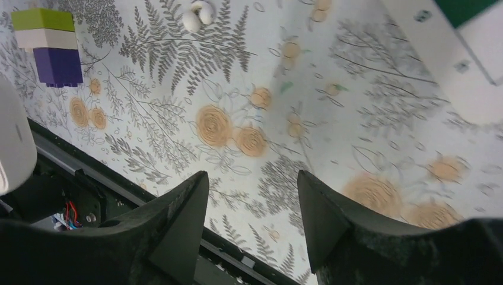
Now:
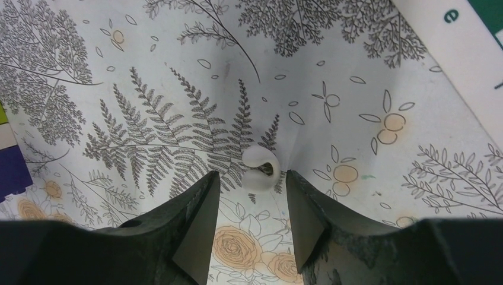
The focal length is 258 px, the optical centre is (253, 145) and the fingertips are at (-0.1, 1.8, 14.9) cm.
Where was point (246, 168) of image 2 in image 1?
[225, 52]
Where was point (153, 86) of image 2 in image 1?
out of view
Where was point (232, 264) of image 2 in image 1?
[210, 142]
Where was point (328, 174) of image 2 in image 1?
[278, 51]
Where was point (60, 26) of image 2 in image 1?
out of view
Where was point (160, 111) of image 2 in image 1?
[172, 12]
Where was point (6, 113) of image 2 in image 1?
[74, 24]
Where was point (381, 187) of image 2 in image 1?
[315, 60]
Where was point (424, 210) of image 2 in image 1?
[345, 77]
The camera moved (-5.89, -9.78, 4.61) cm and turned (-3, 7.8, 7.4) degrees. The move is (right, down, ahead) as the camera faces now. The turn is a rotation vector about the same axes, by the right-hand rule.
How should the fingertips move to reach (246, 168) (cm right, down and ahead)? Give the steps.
Match in image 1: (225, 52)
Lens distortion: small
Corrected for the turn = (225, 52) rotated by (3, -7.8, -7.4) degrees = (174, 41)
Shift in y = 41 − 168 = -127 px
Pixels from centre = 41 − 145 = -104 px
Depth = (focal length × move down − pixels from centre × move ahead) / shift = (258 × (-9.78) − (-104) × 4.61) / (-127) = (-2523.24 − (-479.44)) / (-127) = -2043.8 / (-127) = 16.1 cm
Right of the camera = (x − centre x) × depth / focal length = (246 − 253) × 16.1 / 258 = -0.4 cm
Down from the camera = (y − centre y) × depth / focal length = (168 − 145) × 16.1 / 258 = 1.4 cm
Offset = (right, down, depth) − fingertips = (-0.4, 1.4, 16.1) − (-0.1, 1.8, 14.9) = (-0.3, -0.4, 1.2) cm
Between the fingers? maybe
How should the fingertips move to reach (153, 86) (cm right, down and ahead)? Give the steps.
Match in image 1: out of view, so can't triangulate
Depth by eye ≈ 15.9 cm
Right of the camera = (x − centre x) × depth / focal length = (153 − 253) × 15.9 / 258 = -6.2 cm
Down from the camera = (y − centre y) × depth / focal length = (86 − 145) × 15.9 / 258 = -3.6 cm
Offset = (right, down, depth) − fingertips = (-6.2, -3.6, 15.9) − (-0.1, 1.8, 14.9) = (-6.1, -5.4, 1.0) cm
Between the fingers? no
